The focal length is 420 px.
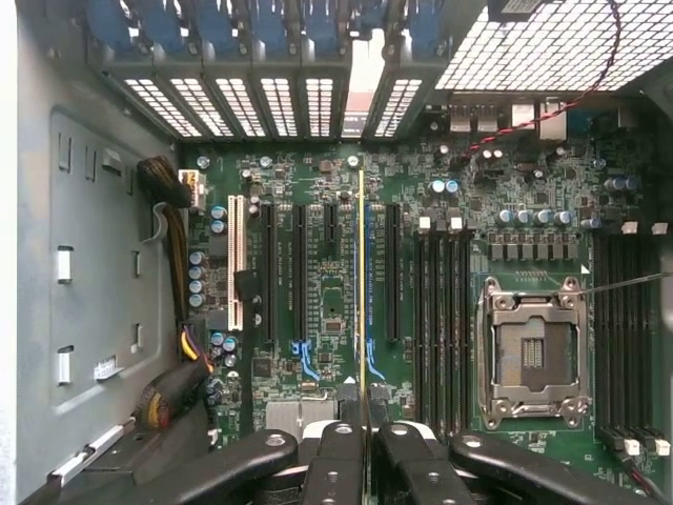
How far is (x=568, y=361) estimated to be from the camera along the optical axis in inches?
10.97

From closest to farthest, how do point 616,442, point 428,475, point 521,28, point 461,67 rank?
point 428,475 < point 521,28 < point 461,67 < point 616,442

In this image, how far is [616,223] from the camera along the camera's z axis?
10.48 inches

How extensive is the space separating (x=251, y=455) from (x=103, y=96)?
0.169 meters

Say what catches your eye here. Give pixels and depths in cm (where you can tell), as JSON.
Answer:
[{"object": "ram", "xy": [363, 295]}, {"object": "socket", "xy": [531, 354], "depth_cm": 27.8}, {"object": "board", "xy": [339, 315], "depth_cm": 27.7}]

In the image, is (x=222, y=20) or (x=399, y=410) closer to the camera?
(x=222, y=20)

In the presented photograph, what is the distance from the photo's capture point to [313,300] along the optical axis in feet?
0.908

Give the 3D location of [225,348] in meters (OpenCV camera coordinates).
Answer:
(-0.071, 0.059, 0.267)

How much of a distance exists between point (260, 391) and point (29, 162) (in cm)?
19.1

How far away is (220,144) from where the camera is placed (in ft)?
0.907

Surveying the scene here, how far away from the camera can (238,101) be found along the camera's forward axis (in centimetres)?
20.9

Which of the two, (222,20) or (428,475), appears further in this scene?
(222,20)

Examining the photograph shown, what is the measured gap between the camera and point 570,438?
0.280 m

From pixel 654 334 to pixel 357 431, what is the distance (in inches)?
10.78

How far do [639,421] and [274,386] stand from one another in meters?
0.248

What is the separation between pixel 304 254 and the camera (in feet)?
0.883

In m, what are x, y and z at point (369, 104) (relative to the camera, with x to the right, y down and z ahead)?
(0.018, -0.080, 0.217)

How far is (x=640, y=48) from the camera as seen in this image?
0.199 metres
